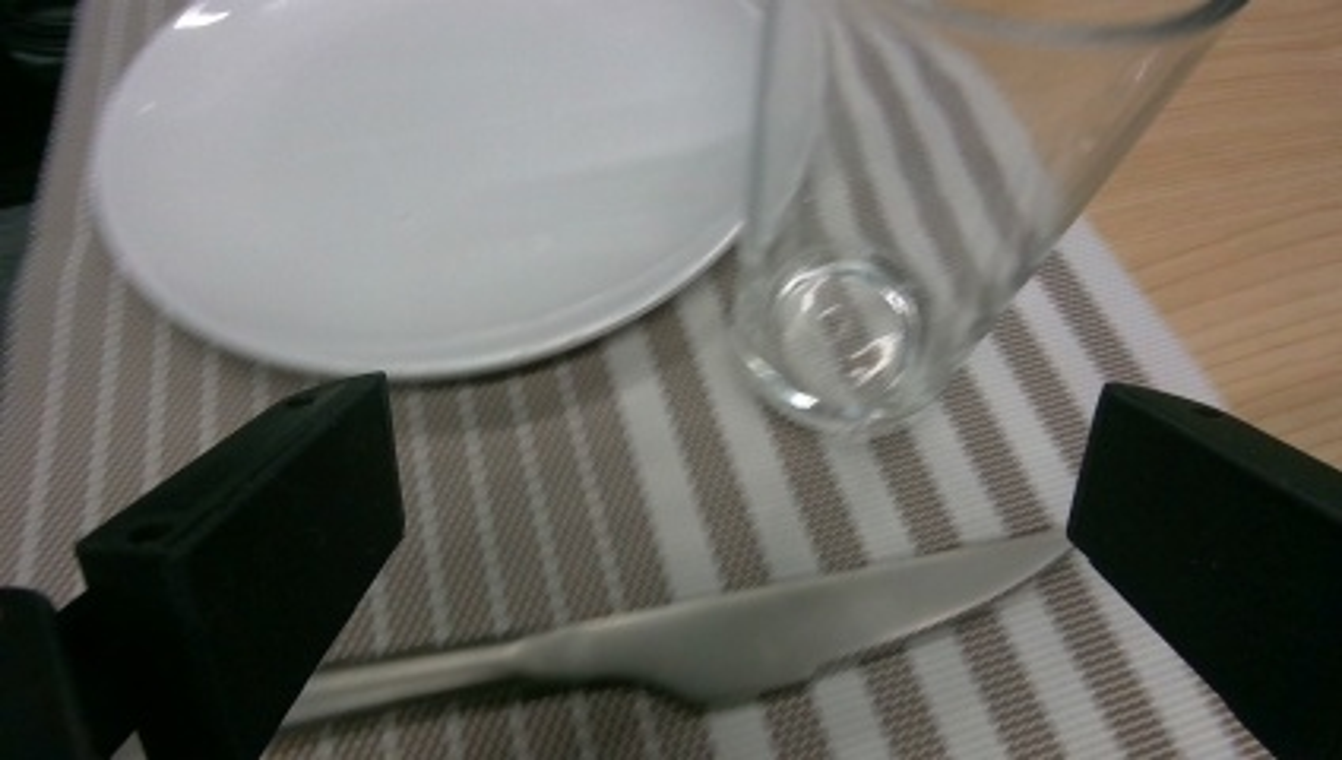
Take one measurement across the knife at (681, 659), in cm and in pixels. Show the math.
Real size ≈ 1.9 cm
Opposite edges: (671, 606), (690, 702)
Size in pixels = √((690 - 671)² + (702 - 606)²) = 98 px
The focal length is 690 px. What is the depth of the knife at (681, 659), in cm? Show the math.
Distance = focal length · real size / size in pixels = 690 · 1.9 / 98 = 13.4 cm
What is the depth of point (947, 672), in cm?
14.6
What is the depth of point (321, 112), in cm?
22.0
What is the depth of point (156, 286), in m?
0.170
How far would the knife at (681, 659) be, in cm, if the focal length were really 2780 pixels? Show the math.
Distance = focal length · real size / size in pixels = 2780 · 1.9 / 98 = 53.9 cm
